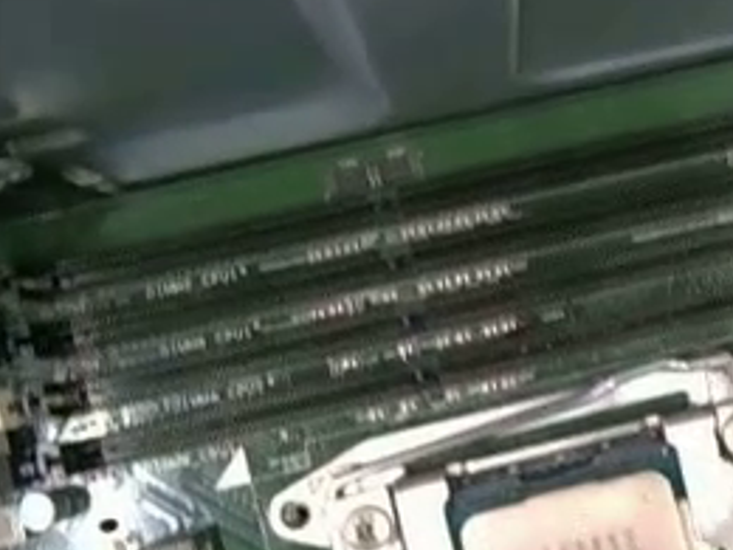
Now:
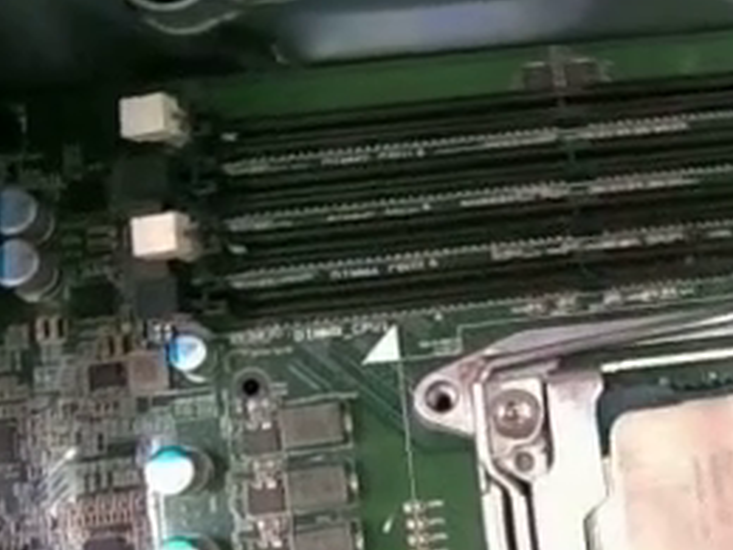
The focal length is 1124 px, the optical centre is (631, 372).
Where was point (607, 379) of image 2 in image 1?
[453, 482]
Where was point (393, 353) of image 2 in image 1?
[243, 476]
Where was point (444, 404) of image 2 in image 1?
[298, 521]
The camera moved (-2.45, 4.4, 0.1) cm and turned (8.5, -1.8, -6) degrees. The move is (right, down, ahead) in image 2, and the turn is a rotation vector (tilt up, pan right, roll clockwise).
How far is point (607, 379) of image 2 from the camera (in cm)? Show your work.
Same point in image 1: (453, 482)
Lens distortion: small
With the camera's turn undone = (453, 482) rotated by (-8.5, 1.8, 6) degrees = (466, 635)
Shift in y = 635 - 379 = 256 px
Pixels from centre = 635 - 372 = 263 px
Depth = (focal length * move down - pixels from centre * move ahead) / shift = (1124 * 4.4 - 263 * 0.1) / 256 = (4945.6 - 26.3) / 256 = 4919.3 / 256 = 19.2 cm
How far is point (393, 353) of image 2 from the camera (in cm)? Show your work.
Same point in image 1: (243, 476)
Lens distortion: small
With the camera's turn undone = (243, 476) rotated by (-8.5, 1.8, 6) degrees = (256, 605)
Shift in y = 605 - 353 = 252 px
Pixels from centre = 605 - 372 = 233 px
Depth = (focal length * move down - pixels from centre * move ahead) / shift = (1124 * 4.4 - 233 * 0.1) / 252 = (4945.6 - 23.3) / 252 = 4922.3 / 252 = 19.5 cm
